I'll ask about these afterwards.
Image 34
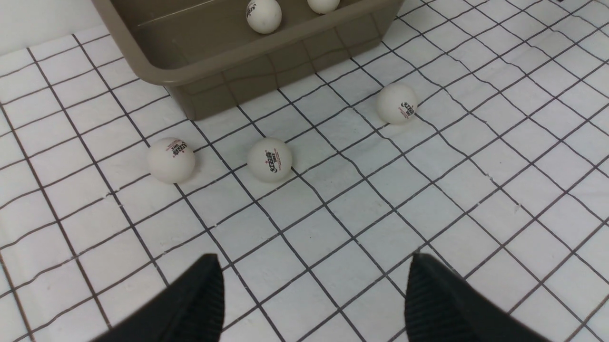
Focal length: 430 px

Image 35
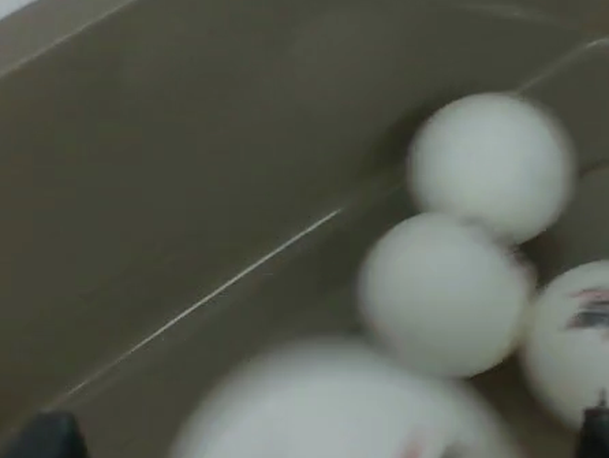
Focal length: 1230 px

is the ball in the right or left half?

right

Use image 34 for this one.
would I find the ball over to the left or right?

left

